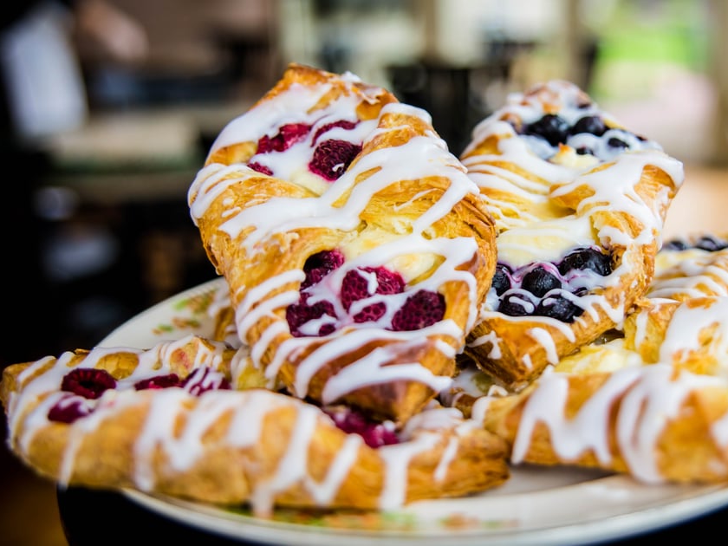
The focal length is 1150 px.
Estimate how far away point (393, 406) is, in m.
0.298
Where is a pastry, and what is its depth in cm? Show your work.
Location: (230, 432)
Edge pixels: (2, 402), (505, 473)
Apparent span = √((505 − 2)² + (473 − 402)²) = 508 px
True span ≈ 12.6 cm
Distance = focal length × true span ÷ apparent span = 1150 × 12.6 ÷ 508 = 28.5 cm
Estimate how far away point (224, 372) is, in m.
0.336
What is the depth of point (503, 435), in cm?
30.0
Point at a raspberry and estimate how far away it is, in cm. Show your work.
Location: (364, 427)
Edge pixels: (328, 412), (397, 442)
Apparent span = √((397 − 328)² + (442 − 412)²) = 75 px
True span ≈ 2.0 cm
Distance = focal length × true span ÷ apparent span = 1150 × 2.0 ÷ 75 = 30.7 cm
